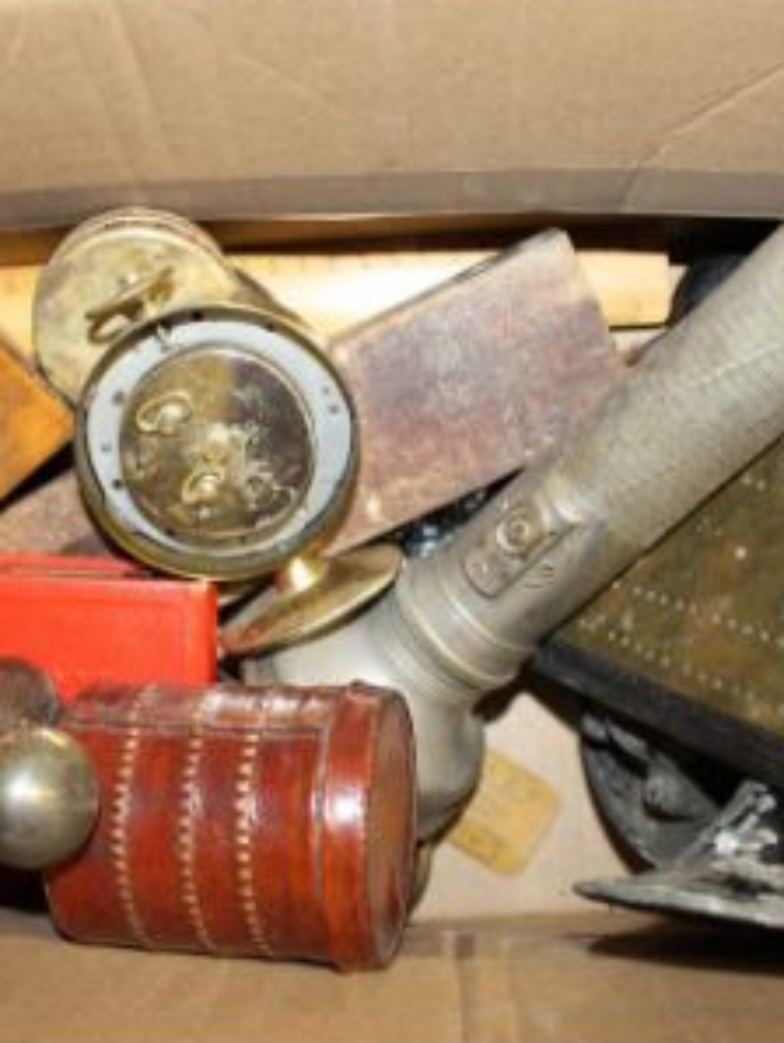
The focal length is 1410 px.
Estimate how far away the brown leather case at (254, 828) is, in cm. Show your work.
Edges: (42, 881), (418, 881)
Real span ≈ 9.1 cm
Span in the image = 418 - 42 = 376 px
Depth = focal length × real span / span in the image = 1410 × 9.1 / 376 = 34.1 cm
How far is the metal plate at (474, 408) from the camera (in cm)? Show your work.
Edges: (352, 497), (620, 364)
Real span ≈ 8.6 cm
Span in the image = √((620 - 352)² + (497 - 364)²) = 299 px
Depth = focal length × real span / span in the image = 1410 × 8.6 / 299 = 40.6 cm
